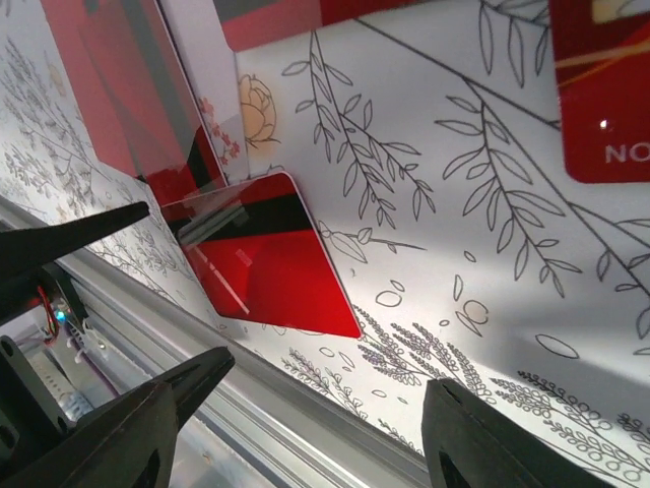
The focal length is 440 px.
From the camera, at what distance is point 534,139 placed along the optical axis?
73mm

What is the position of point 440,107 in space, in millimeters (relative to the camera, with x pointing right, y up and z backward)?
(20, 25, -80)

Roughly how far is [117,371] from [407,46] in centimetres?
39.8

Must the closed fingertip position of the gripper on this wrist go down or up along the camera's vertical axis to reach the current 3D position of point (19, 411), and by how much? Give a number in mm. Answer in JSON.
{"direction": "down", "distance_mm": 30}

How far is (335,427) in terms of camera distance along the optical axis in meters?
0.186

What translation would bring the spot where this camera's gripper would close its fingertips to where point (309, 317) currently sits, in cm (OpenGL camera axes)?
(-0.1, 1.1, -4.7)

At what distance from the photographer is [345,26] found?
84 millimetres

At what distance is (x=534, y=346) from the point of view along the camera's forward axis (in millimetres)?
92

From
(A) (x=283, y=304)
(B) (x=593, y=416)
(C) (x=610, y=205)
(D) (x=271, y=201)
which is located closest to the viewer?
(C) (x=610, y=205)

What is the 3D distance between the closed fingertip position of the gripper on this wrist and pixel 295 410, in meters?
0.113

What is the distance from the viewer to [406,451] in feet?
0.494

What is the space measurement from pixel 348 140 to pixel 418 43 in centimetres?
2.6

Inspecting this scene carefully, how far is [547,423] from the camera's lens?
100mm

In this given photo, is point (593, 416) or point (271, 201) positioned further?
point (271, 201)

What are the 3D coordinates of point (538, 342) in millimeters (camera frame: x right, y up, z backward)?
(43, -20, -91)

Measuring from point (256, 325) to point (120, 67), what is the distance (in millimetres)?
105

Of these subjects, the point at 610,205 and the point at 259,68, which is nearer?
the point at 610,205

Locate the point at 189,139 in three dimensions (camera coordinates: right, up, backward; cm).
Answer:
(-4.3, 3.3, -13.6)

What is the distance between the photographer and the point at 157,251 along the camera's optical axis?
0.669 feet

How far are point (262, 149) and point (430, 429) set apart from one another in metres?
0.080

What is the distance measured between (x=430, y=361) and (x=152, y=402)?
69 mm

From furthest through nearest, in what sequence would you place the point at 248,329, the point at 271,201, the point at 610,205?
the point at 248,329
the point at 271,201
the point at 610,205

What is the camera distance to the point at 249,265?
0.150 m

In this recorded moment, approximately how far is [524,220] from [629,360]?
0.031 meters

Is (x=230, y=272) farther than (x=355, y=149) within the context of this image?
Yes

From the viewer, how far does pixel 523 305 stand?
8.9 centimetres

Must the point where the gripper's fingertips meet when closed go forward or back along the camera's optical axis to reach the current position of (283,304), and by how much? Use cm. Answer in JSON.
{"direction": "forward", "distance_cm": 5.4}
